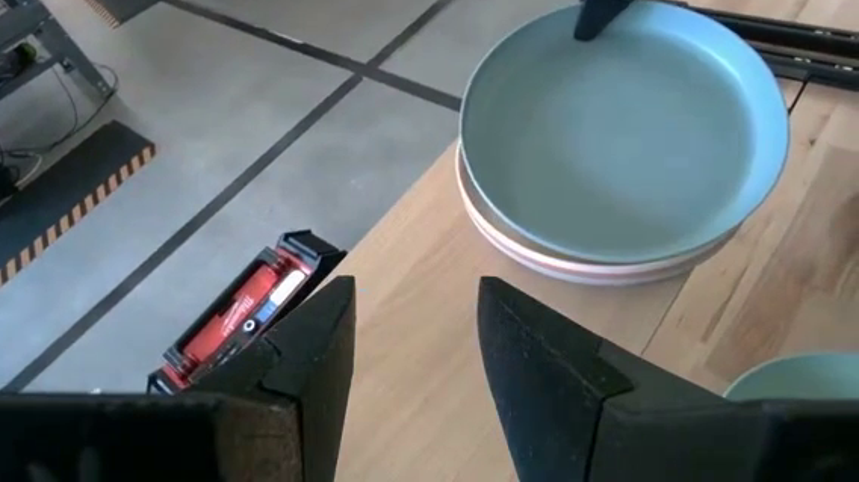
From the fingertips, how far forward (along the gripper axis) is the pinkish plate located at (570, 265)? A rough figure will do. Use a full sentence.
In the pointing direction, the distance still to close between the jaws and the pinkish plate located at (570, 265) is 16 cm.
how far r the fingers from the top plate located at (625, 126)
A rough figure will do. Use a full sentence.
The distance from the fingertips to the top plate located at (625, 126) is 27 cm.
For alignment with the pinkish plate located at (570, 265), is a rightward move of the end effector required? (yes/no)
Yes
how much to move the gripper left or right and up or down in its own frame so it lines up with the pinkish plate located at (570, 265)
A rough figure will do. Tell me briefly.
Go 10 cm right and 7 cm down.
